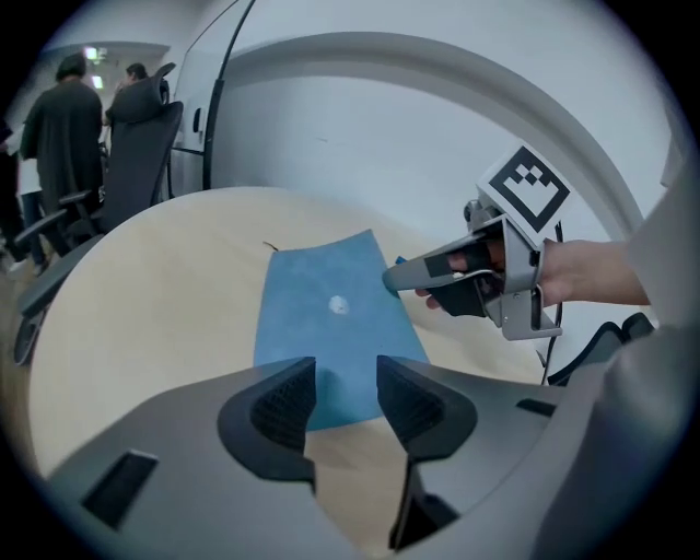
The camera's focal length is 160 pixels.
How far does the camera sit from pixel (335, 178) in millimeters? Leave out the unit. Answer: 795
How far back from the lens is pixel (412, 269) in millimeters? Leave out the unit. Answer: 153
What's the camera's distance to pixel (354, 399) in millimeters? Leave out the unit. Answer: 119
Of pixel (294, 310) and pixel (393, 208), which sits deeper in the scene? Answer: pixel (393, 208)
What is the distance between the camera and pixel (303, 352) in millimeters? Leave out the unit. Answer: 141
How far does pixel (393, 208) sit from pixel (412, 269) in millimeters? Leave out the unit. Answer: 705
Can you tell how far pixel (451, 258) is from the camera in millimeters? Leave out the unit. Answer: 131
